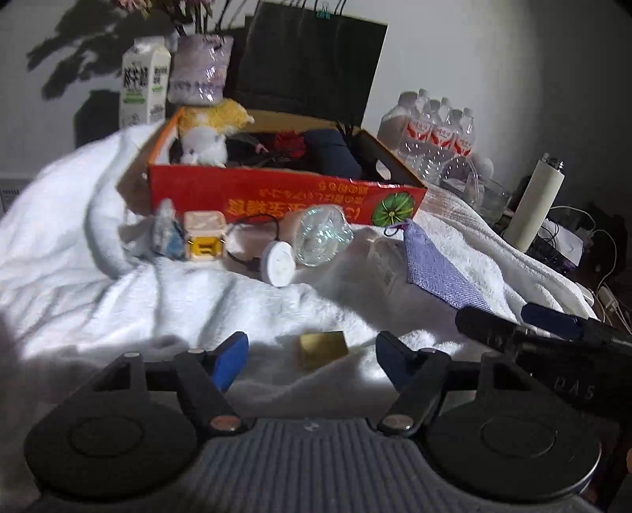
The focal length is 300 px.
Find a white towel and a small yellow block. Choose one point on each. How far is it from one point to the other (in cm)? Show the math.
White towel: pixel (79, 276), depth ≈ 19.6 cm
Small yellow block: pixel (322, 349), depth ≈ 18.9 cm
Offset across the image ≈ 21.2 cm
Depth offset = 19.6 - 18.9 = 0.7 cm
Distance = √(offset across the image² + depth offset²) = √(21.2² + 0.7²) = 21.2 cm
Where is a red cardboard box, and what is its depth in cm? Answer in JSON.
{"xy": [284, 199], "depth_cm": 30.6}
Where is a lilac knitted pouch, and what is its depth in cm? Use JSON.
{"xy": [435, 268], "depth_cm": 21.8}
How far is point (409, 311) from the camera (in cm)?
21.9
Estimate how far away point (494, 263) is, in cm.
34.7
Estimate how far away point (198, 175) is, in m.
0.261
